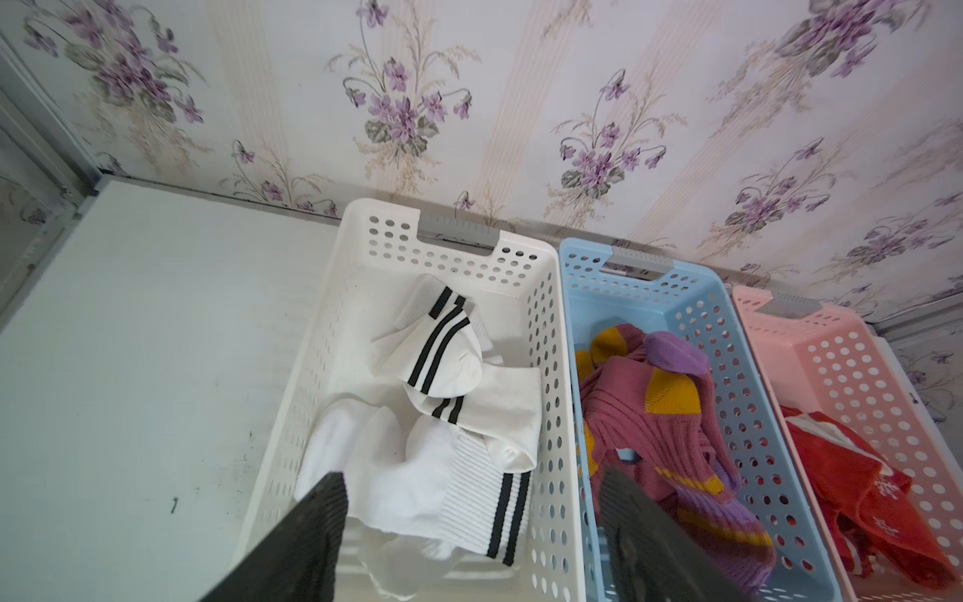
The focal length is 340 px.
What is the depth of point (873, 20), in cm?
26.3
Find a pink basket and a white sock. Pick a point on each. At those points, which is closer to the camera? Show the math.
Pink basket: pixel (827, 370), depth ≈ 45.5 cm
White sock: pixel (499, 410), depth ≈ 28.7 cm
Depths: 28.7 < 45.5
Answer: white sock
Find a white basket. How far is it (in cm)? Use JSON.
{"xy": [379, 260], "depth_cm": 36.5}
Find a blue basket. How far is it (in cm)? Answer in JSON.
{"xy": [657, 293], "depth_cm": 42.4}
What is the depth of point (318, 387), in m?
0.287
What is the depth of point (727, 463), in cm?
32.7
